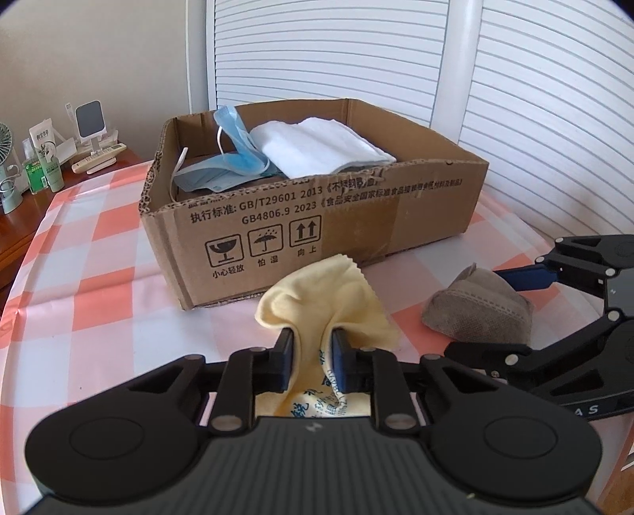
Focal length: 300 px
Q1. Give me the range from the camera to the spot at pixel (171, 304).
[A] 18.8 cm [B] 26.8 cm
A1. [A] 18.8 cm

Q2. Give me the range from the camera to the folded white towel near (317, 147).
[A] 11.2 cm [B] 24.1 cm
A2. [B] 24.1 cm

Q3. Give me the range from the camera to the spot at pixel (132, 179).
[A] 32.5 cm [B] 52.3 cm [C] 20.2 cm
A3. [A] 32.5 cm

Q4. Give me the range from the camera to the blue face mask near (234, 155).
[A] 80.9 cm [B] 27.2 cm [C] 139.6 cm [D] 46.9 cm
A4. [B] 27.2 cm

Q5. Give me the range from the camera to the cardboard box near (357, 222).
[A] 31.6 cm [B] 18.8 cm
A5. [B] 18.8 cm

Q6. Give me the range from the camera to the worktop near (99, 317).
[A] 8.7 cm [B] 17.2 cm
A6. [B] 17.2 cm

